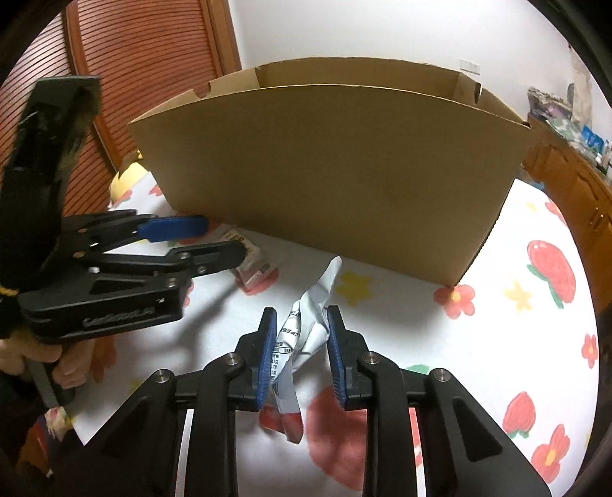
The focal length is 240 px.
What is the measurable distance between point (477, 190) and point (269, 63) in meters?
0.352

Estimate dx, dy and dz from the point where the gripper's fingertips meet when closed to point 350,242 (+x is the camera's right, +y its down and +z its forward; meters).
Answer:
(0.033, -0.044, 0.030)

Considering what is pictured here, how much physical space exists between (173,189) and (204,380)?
8.32 inches

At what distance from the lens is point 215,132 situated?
0.128m

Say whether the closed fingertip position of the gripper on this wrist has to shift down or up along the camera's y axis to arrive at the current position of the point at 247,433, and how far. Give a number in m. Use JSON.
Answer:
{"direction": "down", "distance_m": 0.067}

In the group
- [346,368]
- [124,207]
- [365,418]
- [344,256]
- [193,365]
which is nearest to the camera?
[346,368]

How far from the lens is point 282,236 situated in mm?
191

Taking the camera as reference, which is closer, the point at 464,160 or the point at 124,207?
the point at 464,160

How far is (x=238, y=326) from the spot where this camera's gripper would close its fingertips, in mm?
50

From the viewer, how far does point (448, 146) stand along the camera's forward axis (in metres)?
0.076

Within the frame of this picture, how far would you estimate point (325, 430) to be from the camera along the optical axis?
0.332ft

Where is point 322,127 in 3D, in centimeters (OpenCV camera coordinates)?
(1.0, -5.9, 9.8)

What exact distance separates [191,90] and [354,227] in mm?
256

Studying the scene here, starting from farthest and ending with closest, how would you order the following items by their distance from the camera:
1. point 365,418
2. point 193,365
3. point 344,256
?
point 344,256 > point 193,365 > point 365,418

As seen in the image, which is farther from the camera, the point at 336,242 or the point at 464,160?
the point at 336,242

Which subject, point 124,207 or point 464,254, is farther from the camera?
point 124,207

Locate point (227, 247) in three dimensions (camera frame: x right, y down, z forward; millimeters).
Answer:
(-45, -4, 141)

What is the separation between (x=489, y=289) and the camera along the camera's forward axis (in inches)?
5.34

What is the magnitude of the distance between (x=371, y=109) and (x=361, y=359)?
9.7cm

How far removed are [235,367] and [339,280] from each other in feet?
0.350

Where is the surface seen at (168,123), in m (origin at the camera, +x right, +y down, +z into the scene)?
(-0.098, -0.097, 0.136)

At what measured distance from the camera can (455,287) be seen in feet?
0.471

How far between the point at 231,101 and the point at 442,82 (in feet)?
0.873

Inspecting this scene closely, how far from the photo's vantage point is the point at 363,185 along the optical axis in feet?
0.379

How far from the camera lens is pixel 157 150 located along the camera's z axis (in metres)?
0.171

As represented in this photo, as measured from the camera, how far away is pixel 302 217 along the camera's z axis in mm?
161

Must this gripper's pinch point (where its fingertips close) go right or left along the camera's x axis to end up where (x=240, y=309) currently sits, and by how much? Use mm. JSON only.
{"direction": "left", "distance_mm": 43}
